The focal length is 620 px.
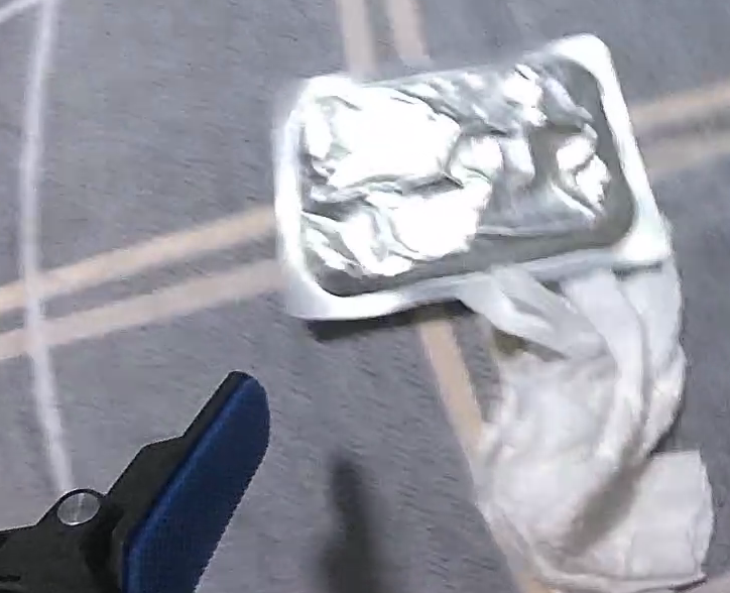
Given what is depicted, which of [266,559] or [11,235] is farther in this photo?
[11,235]

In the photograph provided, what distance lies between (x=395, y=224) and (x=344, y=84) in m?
0.048

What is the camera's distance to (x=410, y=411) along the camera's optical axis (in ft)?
0.490

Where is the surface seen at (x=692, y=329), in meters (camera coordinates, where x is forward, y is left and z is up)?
(0.140, -0.081, -0.010)

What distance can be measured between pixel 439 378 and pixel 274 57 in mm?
106

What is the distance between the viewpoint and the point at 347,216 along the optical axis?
159mm

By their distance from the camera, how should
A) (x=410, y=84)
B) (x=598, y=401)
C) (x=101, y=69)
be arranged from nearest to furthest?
(x=598, y=401)
(x=410, y=84)
(x=101, y=69)

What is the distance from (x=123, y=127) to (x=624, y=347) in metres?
0.160

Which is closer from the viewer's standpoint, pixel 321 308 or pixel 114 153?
pixel 321 308

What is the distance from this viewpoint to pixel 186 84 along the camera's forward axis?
181mm

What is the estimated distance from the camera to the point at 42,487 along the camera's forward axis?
0.532ft

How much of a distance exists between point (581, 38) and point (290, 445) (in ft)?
0.454

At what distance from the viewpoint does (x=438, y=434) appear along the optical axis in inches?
5.79

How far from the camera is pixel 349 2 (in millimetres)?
178

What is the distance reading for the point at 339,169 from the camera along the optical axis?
6.39 inches

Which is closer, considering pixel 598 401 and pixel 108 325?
pixel 598 401

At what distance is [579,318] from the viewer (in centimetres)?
14.4

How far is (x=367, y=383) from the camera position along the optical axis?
15.3 centimetres

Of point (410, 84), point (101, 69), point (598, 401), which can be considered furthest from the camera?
point (101, 69)

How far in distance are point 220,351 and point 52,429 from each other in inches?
2.42

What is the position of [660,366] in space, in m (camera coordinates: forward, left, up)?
(0.138, -0.071, -0.019)

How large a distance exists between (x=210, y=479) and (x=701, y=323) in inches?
4.71

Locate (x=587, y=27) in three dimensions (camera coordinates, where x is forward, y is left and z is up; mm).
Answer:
(162, -64, 79)
